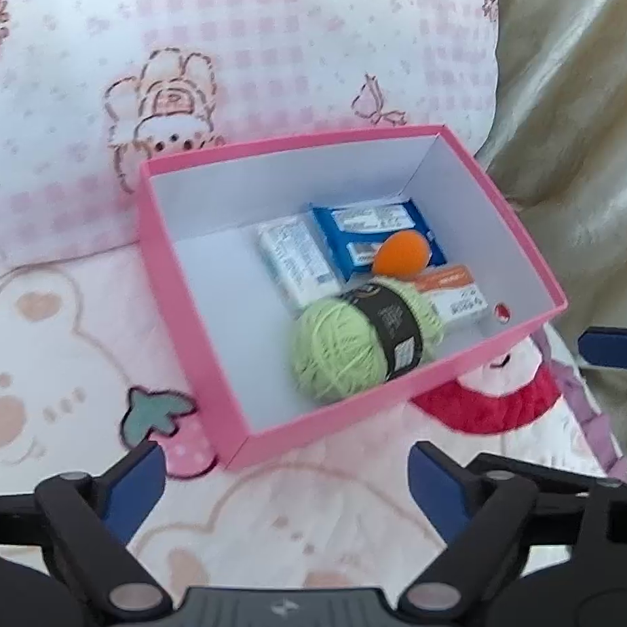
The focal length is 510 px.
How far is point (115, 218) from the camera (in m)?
0.393
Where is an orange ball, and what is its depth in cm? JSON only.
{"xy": [403, 254], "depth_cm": 41.8}
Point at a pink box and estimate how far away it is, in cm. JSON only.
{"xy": [203, 202], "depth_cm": 39.8}
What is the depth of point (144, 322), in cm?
39.3
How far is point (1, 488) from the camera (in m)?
0.310
